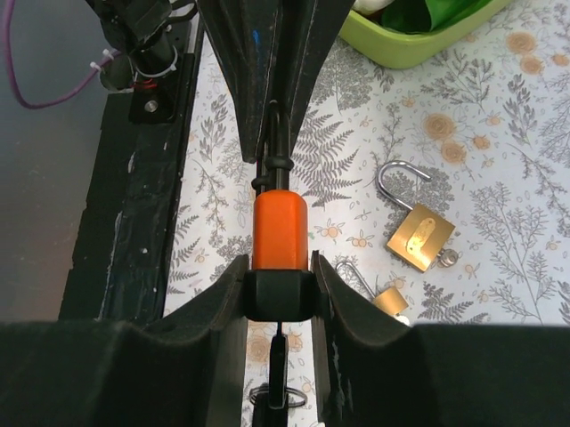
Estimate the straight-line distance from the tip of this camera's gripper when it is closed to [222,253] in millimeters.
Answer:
285

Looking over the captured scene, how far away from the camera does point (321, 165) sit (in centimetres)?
44.9

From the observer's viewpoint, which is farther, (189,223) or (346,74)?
(346,74)

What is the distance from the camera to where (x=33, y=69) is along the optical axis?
56.4 cm

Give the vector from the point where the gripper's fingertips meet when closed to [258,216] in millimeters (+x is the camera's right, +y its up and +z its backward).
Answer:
(-7, 19, 34)

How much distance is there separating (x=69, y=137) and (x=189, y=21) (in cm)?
25.7

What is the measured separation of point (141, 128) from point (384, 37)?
0.35m

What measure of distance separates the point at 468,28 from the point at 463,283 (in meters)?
0.34

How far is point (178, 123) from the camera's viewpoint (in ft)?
1.63

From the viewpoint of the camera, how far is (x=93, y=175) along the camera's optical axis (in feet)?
1.58

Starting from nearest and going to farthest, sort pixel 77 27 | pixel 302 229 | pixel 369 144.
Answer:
1. pixel 302 229
2. pixel 369 144
3. pixel 77 27

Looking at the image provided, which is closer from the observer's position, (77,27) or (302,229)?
(302,229)

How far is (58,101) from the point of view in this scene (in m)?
0.53

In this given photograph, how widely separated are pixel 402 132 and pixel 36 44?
614 mm

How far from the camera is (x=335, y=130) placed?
464mm

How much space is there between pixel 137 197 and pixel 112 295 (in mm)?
129

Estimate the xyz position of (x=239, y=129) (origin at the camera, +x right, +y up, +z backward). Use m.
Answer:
(-0.019, 0.037, -0.145)

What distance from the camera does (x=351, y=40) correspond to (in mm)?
483

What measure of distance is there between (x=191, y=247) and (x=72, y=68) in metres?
0.38

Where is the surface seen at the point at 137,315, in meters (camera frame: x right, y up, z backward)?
(-0.174, -0.116, -0.411)

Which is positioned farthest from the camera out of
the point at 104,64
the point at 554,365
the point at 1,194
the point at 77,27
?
the point at 77,27

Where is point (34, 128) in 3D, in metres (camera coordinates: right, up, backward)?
(-0.379, 0.134, -0.522)

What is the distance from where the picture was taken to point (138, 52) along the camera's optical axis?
469 millimetres

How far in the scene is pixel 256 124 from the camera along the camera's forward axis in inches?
5.31

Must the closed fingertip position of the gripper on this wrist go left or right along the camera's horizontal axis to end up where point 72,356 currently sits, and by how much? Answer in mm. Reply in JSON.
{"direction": "left", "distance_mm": 18}

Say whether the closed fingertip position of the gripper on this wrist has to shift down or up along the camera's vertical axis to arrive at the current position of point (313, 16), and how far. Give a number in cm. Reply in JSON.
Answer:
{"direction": "up", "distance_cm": 8.7}
